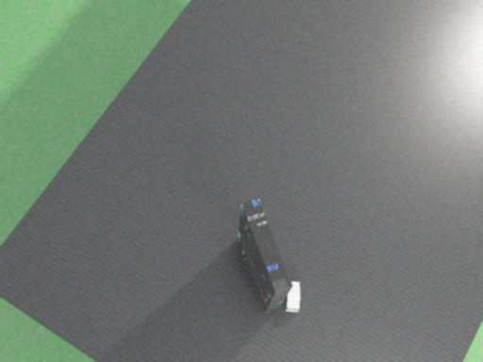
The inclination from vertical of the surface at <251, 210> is 90 degrees.
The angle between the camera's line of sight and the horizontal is 71 degrees.
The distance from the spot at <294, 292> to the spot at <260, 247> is 23 cm.
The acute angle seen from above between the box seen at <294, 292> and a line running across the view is 85 degrees.
